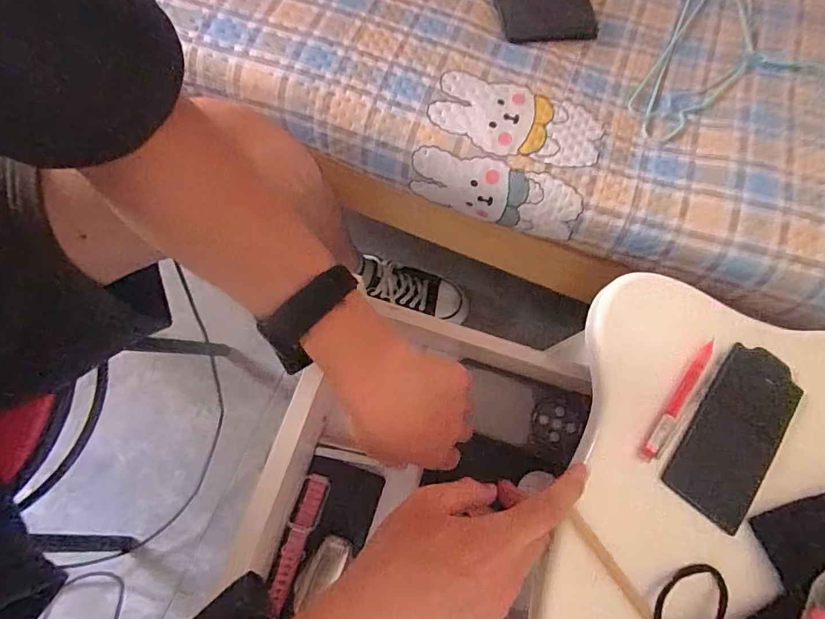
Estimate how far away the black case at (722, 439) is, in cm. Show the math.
Endpoints: (774, 355), (696, 510)
Real span ≈ 14.0 cm
Span in the image = √((774 - 696)² + (510 - 355)²) = 174 px
Focal length ≈ 460 px
Depth = focal length · real span / span in the image = 460 · 14.0 / 174 = 37.0 cm
